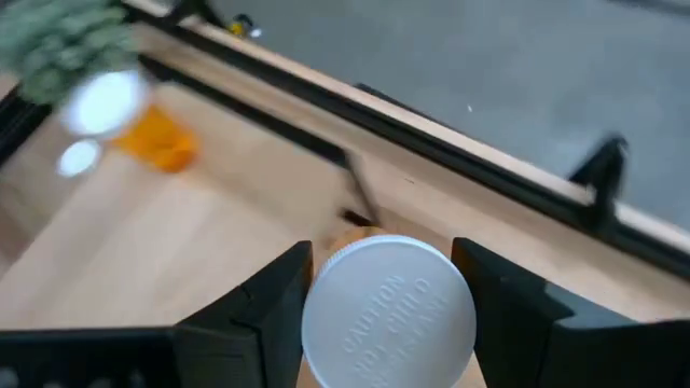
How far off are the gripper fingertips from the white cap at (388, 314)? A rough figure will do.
That's about 1 in.
